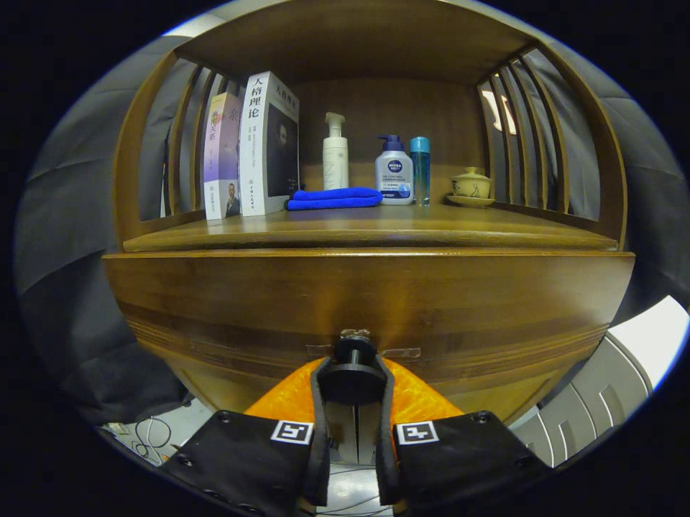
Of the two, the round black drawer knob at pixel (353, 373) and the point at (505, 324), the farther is the point at (505, 324).
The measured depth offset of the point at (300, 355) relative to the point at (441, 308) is 2.3 centimetres.
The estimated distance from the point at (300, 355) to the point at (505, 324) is 15.1 centimetres.
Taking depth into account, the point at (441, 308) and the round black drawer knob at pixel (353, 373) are 6.9 centimetres apart.
